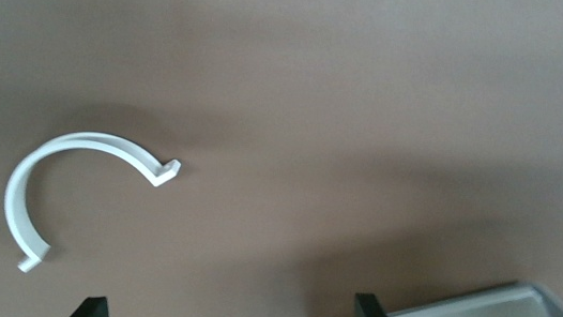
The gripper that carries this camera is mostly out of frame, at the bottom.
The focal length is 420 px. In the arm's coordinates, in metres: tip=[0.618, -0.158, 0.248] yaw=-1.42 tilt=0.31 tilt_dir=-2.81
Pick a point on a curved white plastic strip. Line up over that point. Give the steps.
Curved white plastic strip: at (157, 172)
Spot straight below the gripper: (233, 111)
Offset right in the picture: about -0.075 m
Offset up in the picture: about -0.054 m
Picture right, in the arm's axes = (cos(yaw), sin(yaw)) = (cos(-1.42), sin(-1.42)) = (0.150, -0.989)
Picture up, in the arm's axes = (-sin(yaw), cos(yaw)) = (0.989, 0.150)
Move = offset right * picture right + offset up * picture up = -0.075 * (0.150, -0.989) + (-0.054) * (0.989, 0.150) = (-0.065, 0.066) m
Target = tip + move = (0.618, -0.158) + (-0.065, 0.066) = (0.553, -0.092) m
Length of the move = sqrt((-0.065)^2 + 0.066^2) = 0.093 m
Already lined up (within 0.02 m)? 0.093 >= 0.02, so no
